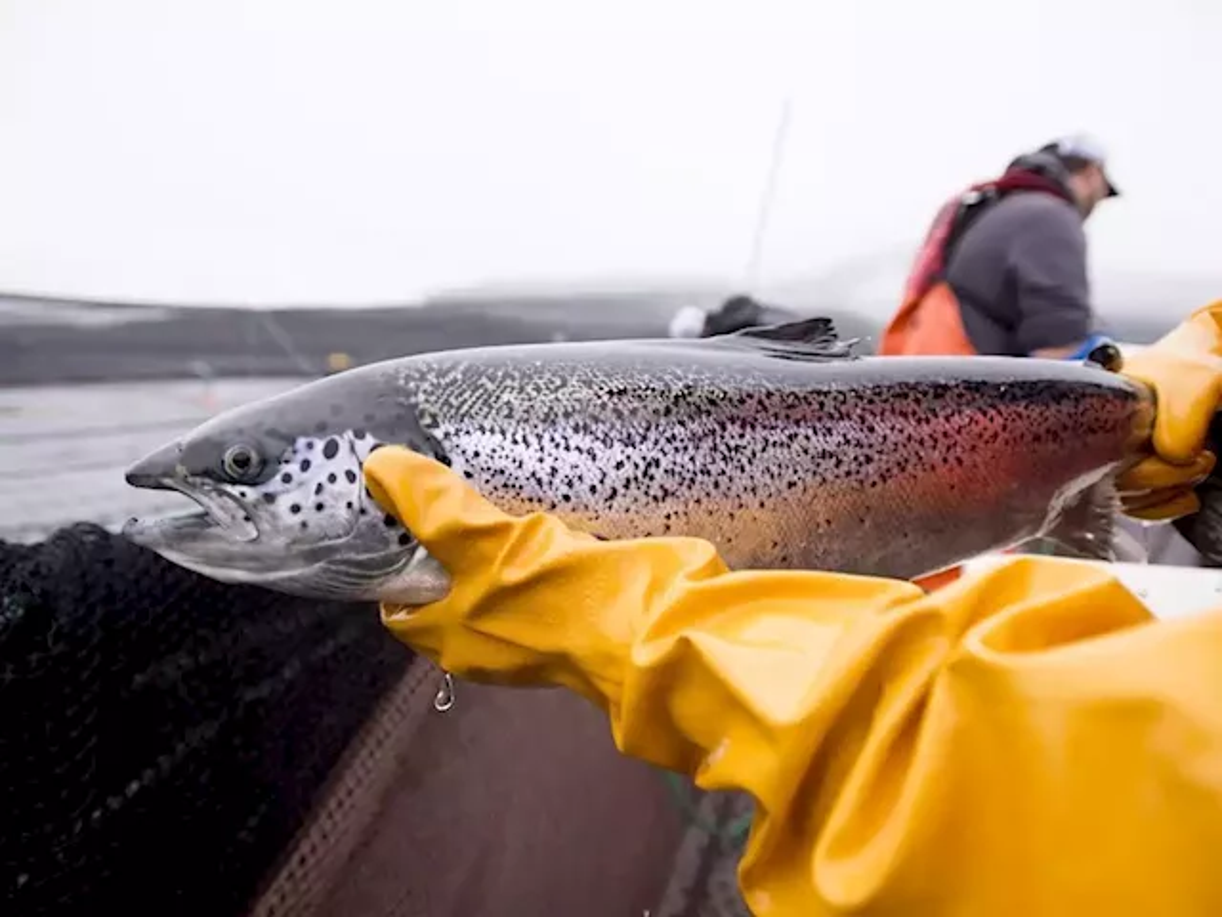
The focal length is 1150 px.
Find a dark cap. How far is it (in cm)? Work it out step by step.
Pixel: (1081, 155)
Opposite edges: (1054, 140), (1119, 191)
Apparent size = √((1119 − 1054)² + (191 − 140)²) = 83 px
Real size ≈ 26.2 cm
Depth = focal length × real size ÷ apparent size = 1150 × 26.2 ÷ 83 = 363.0 cm
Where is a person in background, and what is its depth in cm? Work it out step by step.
Pixel: (1009, 264)
Opposite edges: (930, 354), (1102, 151)
Apparent size = √((1102 − 930)² + (354 − 151)²) = 266 px
Real size ≈ 79.8 cm
Depth = focal length × real size ÷ apparent size = 1150 × 79.8 ÷ 266 = 345.0 cm
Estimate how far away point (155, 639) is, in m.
1.90
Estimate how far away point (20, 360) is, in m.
3.38
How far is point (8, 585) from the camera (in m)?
1.73
